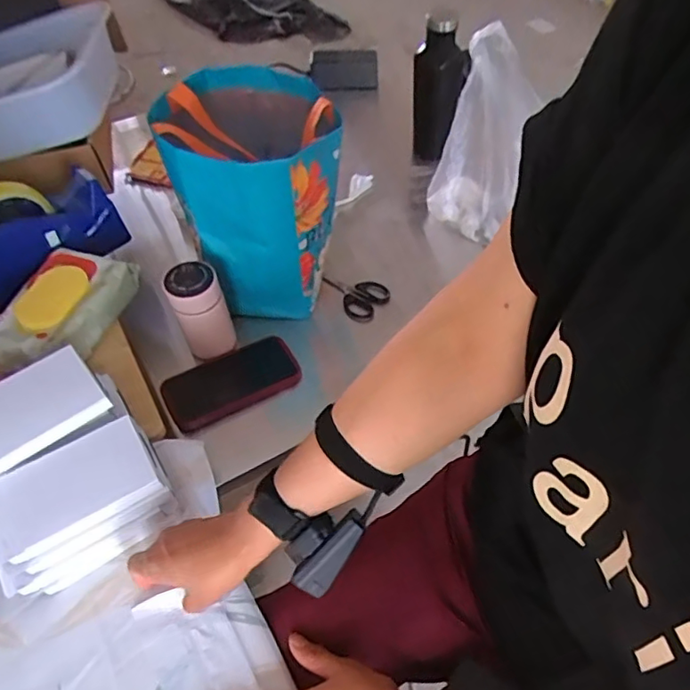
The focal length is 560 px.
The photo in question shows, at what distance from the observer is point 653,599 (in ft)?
0.749

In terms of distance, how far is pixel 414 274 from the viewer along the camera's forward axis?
0.878 meters

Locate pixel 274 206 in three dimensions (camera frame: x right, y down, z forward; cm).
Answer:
(-8.1, -16.1, 68.7)

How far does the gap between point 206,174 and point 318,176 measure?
0.127 m

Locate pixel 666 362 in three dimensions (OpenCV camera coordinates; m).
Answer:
(0.129, 0.007, 0.216)

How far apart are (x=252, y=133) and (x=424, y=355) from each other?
1.862 ft

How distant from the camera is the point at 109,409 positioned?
0.592 metres

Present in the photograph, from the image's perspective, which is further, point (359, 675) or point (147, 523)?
point (147, 523)

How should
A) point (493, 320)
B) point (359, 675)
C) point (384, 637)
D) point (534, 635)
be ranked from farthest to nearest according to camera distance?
point (384, 637)
point (359, 675)
point (534, 635)
point (493, 320)

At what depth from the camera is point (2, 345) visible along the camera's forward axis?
0.679 metres

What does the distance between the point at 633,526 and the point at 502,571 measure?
8.05 inches

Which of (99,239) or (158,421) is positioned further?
(99,239)

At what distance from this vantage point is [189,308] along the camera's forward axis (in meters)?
0.699

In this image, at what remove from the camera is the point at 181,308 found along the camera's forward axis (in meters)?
0.697

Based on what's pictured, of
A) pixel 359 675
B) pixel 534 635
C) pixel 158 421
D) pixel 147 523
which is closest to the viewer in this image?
pixel 534 635

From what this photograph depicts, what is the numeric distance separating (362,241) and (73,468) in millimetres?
556

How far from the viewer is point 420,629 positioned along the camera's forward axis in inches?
19.52

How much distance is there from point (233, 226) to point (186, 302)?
110 mm

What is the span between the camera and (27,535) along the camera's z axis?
0.512m

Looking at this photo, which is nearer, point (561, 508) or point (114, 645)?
point (561, 508)

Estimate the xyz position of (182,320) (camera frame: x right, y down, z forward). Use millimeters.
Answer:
(-199, -27, 718)

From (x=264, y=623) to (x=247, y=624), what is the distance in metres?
0.016

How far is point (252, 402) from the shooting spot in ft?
2.414
